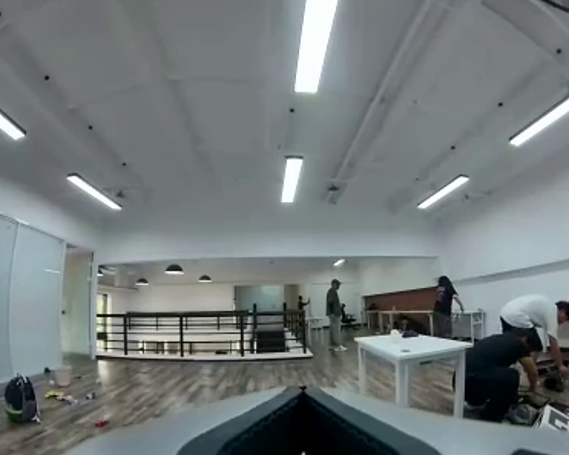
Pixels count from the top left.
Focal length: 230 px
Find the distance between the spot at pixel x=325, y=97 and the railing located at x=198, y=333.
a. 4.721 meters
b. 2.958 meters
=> a.
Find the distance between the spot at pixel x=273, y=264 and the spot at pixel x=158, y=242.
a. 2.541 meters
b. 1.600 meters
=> a.
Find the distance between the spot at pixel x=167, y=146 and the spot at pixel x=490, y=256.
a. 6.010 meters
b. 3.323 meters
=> a.
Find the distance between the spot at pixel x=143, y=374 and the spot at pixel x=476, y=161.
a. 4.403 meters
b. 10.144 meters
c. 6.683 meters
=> c.
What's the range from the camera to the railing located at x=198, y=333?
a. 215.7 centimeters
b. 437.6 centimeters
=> b.
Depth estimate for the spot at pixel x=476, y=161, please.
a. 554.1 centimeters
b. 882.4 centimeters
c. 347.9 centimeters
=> c.
